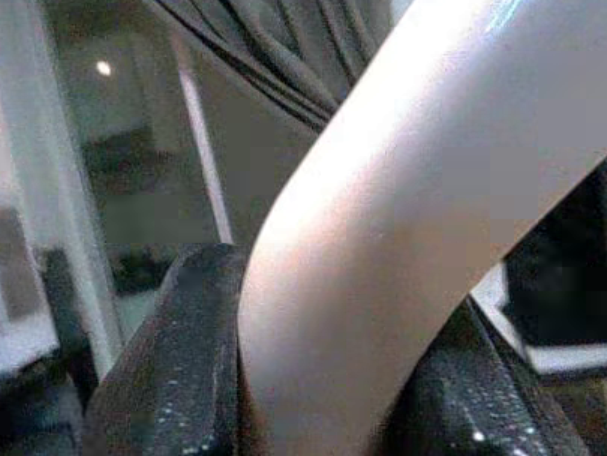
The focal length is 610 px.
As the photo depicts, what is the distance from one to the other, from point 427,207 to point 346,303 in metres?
0.012

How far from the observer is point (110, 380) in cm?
6.4

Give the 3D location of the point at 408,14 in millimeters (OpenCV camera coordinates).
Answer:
(11, -23, 65)

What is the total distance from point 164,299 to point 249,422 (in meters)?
0.021

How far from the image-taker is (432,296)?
6.2cm

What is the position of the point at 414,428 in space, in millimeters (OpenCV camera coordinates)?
(11, 20, 64)

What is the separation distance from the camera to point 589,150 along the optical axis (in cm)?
6.6

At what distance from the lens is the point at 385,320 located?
0.204 feet

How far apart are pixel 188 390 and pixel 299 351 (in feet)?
0.043

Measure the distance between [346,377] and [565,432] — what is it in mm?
21

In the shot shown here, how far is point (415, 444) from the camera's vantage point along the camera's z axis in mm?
63

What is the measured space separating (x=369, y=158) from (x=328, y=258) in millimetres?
11

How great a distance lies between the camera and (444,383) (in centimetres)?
6.2

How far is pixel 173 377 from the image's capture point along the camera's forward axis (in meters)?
0.057

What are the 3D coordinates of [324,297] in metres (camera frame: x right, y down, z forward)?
(0.002, 0.007, 0.061)

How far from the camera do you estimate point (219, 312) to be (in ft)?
0.220

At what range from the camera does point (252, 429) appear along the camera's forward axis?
66 millimetres

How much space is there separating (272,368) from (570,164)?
0.122ft
